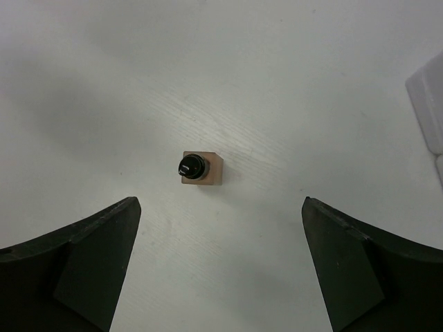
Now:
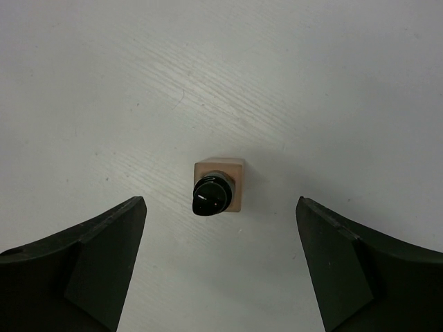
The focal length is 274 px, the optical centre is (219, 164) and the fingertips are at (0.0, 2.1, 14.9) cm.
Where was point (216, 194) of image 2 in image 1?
[194, 164]
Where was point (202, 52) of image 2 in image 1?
[195, 84]
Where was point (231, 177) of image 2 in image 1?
[207, 160]
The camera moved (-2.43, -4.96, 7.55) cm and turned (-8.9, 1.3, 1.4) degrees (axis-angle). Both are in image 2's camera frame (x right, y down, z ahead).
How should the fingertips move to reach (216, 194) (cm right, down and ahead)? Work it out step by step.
In image 1: (194, 164)
Lens distortion: small
With the camera's turn undone = (194, 164) rotated by (8.9, -1.3, -1.4) degrees = (187, 122)
Shift in y = 122 - 194 = -72 px
Pixels from centre = 122 - 164 = -42 px
Depth = (focal length * move down - pixels from centre * move ahead) / shift = (274 * (-4.96) - (-42) * 7.55) / (-72) = (-1359.04 - (-317.1)) / (-72) = -1041.94 / (-72) = 14.5 cm
Right of the camera = (x - centre x) * depth / focal length = (216 - 219) * 14.5 / 274 = -0.2 cm
Down from the camera = (y - centre y) * depth / focal length = (194 - 164) * 14.5 / 274 = 1.6 cm
From the fingertips = (right, down, depth) - fingertips = (-0.2, 1.6, 14.5) - (0.0, 2.1, 14.9) = (-0.2, -0.5, -0.4) cm
Would the fingertips close on that exact spot? yes
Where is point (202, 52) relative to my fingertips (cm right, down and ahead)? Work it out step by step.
In image 1: (195, 84)
Lens distortion: small
With the camera's turn undone = (195, 84) rotated by (8.9, -1.3, -1.4) degrees = (184, 36)
Shift in x = 184 - 202 = -18 px
Pixels from centre = 184 - 219 = -35 px
Depth = (focal length * move right - pixels from centre * move ahead) / shift = (274 * (-2.43) - (-35) * 7.55) / (-18) = (-665.82 - (-264.25)) / (-18) = -401.57 / (-18) = 22.3 cm
Right of the camera = (x - centre x) * depth / focal length = (202 - 219) * 22.3 / 274 = -1.4 cm
Down from the camera = (y - centre y) * depth / focal length = (52 - 164) * 22.3 / 274 = -9.1 cm
From the fingertips = (right, down, depth) - fingertips = (-1.4, -9.1, 22.3) - (0.0, 2.1, 14.9) = (-1.4, -11.2, 7.4) cm
Would the fingertips close on that exact spot? no
